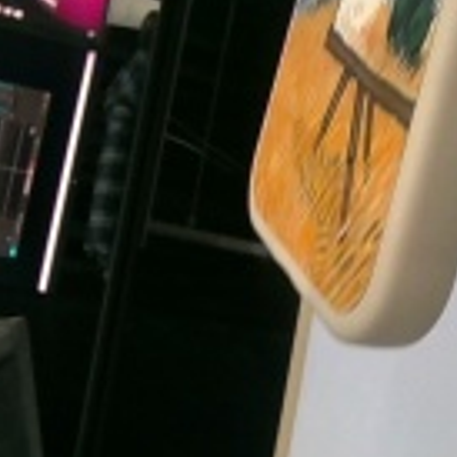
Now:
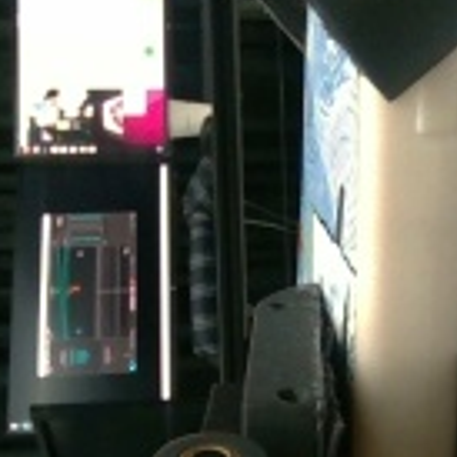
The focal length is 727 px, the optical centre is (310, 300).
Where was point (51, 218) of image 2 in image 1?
out of view
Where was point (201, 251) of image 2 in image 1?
[115, 147]
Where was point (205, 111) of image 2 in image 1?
[151, 5]
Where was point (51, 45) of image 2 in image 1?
out of view
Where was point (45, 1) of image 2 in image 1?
out of view
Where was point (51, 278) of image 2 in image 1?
out of view
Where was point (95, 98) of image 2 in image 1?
out of view
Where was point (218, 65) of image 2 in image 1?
out of view
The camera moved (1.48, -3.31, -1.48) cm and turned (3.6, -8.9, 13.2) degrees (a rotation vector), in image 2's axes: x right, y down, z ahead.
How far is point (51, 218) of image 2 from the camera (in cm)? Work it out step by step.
Same point in image 1: out of view, so can't triangulate
Depth ≈ 165.8 cm
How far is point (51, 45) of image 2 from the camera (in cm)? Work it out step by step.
Same point in image 1: out of view, so can't triangulate
Depth ≈ 170.8 cm
